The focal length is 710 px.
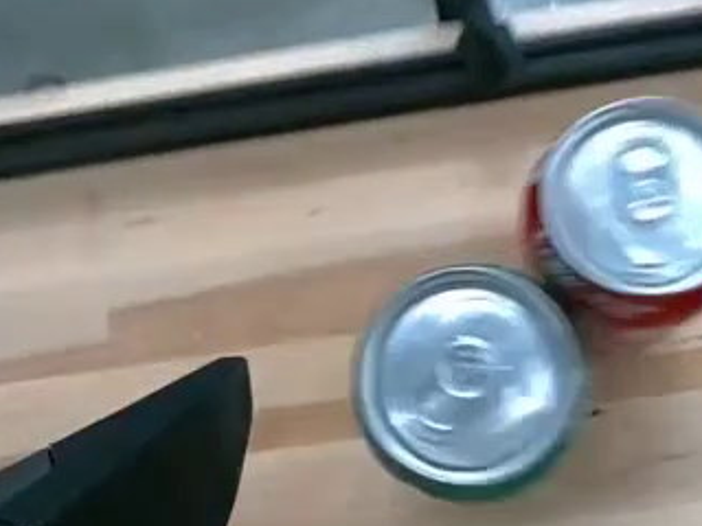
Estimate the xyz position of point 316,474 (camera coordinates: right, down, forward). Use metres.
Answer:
(-0.013, 0.088, 0.301)

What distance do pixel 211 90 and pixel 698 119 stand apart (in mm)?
227

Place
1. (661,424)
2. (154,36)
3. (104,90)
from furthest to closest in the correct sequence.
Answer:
(154,36)
(104,90)
(661,424)

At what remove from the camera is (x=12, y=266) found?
14.02 inches

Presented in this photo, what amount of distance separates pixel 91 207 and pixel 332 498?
17.6cm

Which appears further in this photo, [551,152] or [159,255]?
[159,255]

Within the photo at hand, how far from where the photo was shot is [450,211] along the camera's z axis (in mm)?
315

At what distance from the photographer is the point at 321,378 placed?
0.311 m

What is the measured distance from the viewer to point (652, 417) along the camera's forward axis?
0.276 m

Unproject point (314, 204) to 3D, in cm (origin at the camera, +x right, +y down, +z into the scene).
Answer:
(-1.5, -2.6, 33.0)

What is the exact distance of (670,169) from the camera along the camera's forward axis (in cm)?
17.9

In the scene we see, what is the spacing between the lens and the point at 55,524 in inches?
2.58

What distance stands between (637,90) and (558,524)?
0.635 feet

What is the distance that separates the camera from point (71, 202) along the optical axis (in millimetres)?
357

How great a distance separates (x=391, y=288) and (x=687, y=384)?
0.132 meters

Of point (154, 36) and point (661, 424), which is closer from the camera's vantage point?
point (661, 424)

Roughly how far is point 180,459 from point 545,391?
107 millimetres

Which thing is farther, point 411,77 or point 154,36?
point 154,36

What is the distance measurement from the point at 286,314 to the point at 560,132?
5.80 inches

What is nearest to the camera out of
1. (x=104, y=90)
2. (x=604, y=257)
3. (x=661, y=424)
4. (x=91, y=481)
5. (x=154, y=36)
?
(x=91, y=481)

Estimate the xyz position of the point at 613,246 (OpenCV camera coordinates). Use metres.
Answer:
(0.068, -0.004, 0.176)

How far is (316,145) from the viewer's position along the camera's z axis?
1.103ft

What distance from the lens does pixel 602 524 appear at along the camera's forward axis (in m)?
0.271
